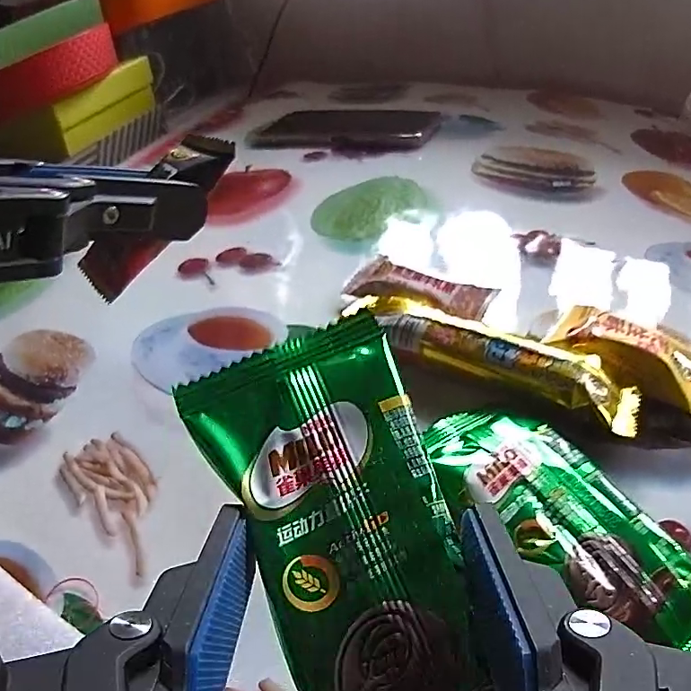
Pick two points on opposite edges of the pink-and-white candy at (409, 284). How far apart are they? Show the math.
Real size ≈ 7.1 cm
Opposite edges: (354, 273), (492, 301)
Size in pixels = √((492 − 354)² + (301 − 273)²) = 141 px
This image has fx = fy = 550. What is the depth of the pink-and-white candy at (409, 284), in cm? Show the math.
Depth = focal length × real size ÷ size in pixels = 550 × 7.1 ÷ 141 = 27.7 cm
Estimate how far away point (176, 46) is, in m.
0.592
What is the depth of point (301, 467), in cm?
11.4
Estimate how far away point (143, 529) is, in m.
0.198
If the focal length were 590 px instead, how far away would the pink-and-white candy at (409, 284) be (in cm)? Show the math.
Depth = focal length × real size ÷ size in pixels = 590 × 7.1 ÷ 141 = 29.7 cm
